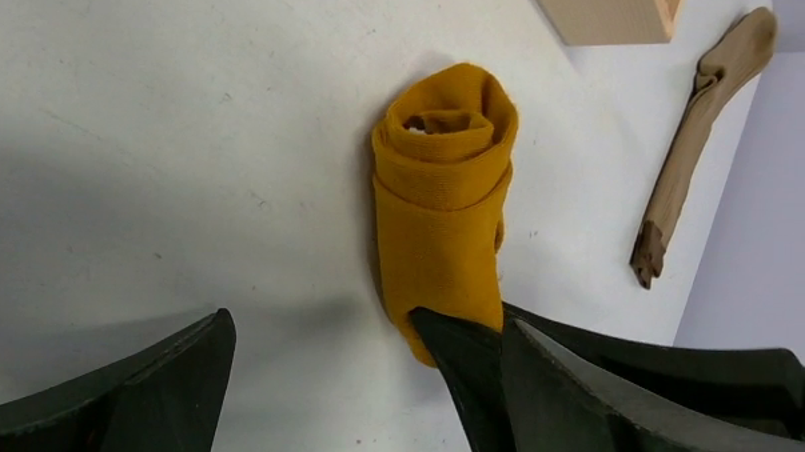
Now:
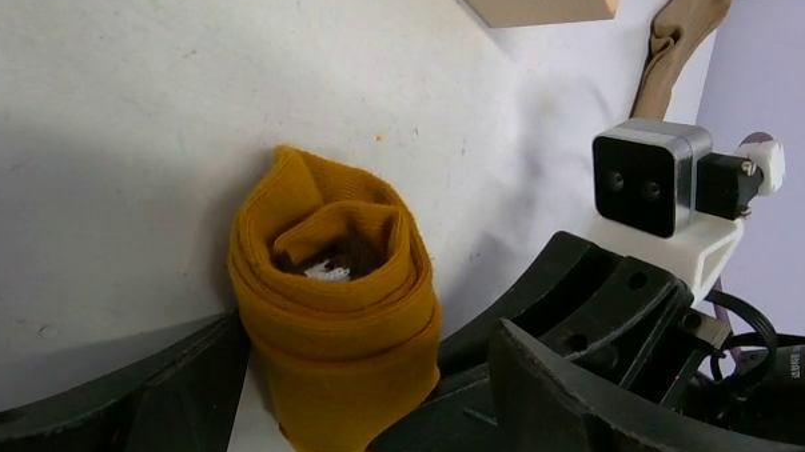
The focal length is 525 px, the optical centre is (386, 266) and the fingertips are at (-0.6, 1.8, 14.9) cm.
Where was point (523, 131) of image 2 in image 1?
[583, 136]
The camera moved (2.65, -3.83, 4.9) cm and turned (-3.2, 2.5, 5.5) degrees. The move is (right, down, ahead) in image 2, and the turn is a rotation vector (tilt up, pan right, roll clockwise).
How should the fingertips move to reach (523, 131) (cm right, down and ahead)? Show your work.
Match in image 1: (583, 136)
Lens distortion: small
Corrected for the turn = (583, 136) rotated by (3.2, -2.5, -5.5) degrees = (546, 89)
Shift in y = 89 − 131 = -42 px
Pixels from centre = 89 − 266 = -177 px
Depth = (focal length × move down − pixels from centre × move ahead) / shift = (525 × (-3.83) − (-177) × 4.9) / (-42) = (-2010.75 − (-867.3)) / (-42) = -1143.45 / (-42) = 27.2 cm
Right of the camera = (x − centre x) × depth / focal length = (523 − 386) × 27.2 / 525 = 7.1 cm
Down from the camera = (y − centre y) × depth / focal length = (131 − 266) × 27.2 / 525 = -7.0 cm
Offset = (right, down, depth) − fingertips = (7.1, -7.0, 27.2) − (-0.6, 1.8, 14.9) = (7.7, -8.8, 12.3) cm
Is that point where the fingertips would close? no
